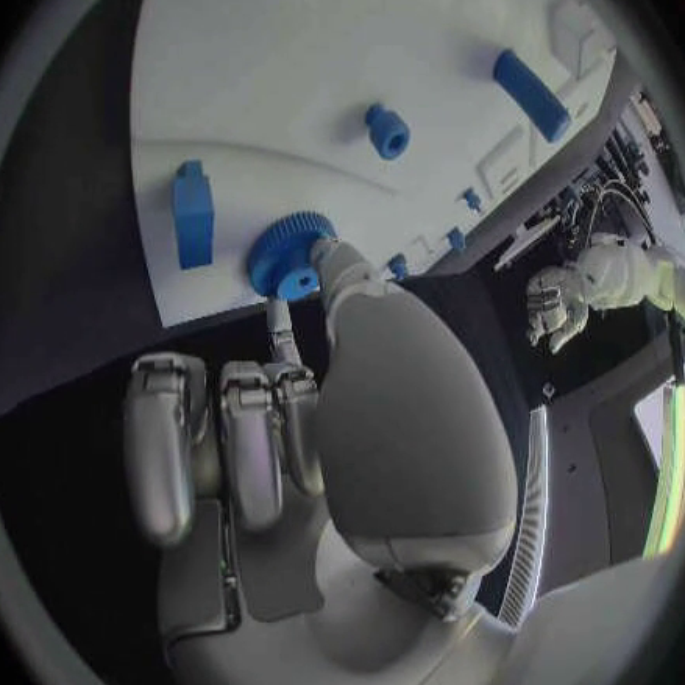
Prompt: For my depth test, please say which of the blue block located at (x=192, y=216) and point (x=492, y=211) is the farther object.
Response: Point (x=492, y=211).

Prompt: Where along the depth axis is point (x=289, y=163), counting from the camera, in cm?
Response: 7.4 cm.

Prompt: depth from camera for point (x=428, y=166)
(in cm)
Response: 9.9 cm.

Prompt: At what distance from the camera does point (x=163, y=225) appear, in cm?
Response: 6.1 cm.

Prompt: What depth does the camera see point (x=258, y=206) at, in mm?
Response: 84 mm.

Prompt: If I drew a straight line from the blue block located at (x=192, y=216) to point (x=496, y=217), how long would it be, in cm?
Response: 44.0 cm.

